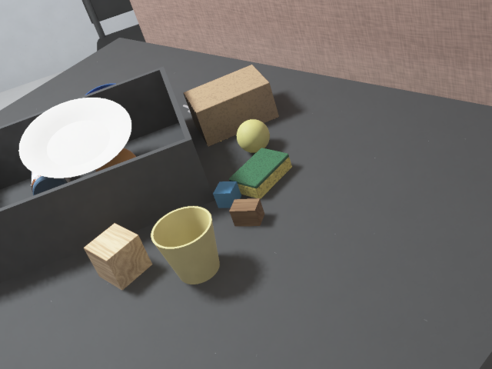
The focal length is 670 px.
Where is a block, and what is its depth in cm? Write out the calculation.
Position in the image: (247, 212)
Opposite edges: (230, 213), (264, 211)
Size in pixels = sqrt((264 - 230)^2 + (213 - 211)^2) = 34 px
True size ≈ 5.1 cm
Depth = focal length * true size / size in pixels = 670 * 5.1 / 34 = 100.5 cm
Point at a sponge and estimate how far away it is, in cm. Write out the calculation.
Position in the image: (261, 172)
Opposite edges: (240, 192), (280, 152)
Size in pixels = sqrt((280 - 240)^2 + (192 - 152)^2) = 57 px
True size ≈ 9.4 cm
Depth = focal length * true size / size in pixels = 670 * 9.4 / 57 = 110.5 cm
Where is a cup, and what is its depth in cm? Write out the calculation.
Position in the image: (194, 254)
Opposite edges: (170, 212), (214, 273)
Size in pixels = sqrt((214 - 170)^2 + (273 - 212)^2) = 75 px
True size ≈ 10.6 cm
Depth = focal length * true size / size in pixels = 670 * 10.6 / 75 = 94.7 cm
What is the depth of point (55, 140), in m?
1.163
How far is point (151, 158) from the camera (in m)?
1.004
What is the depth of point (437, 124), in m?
1.073
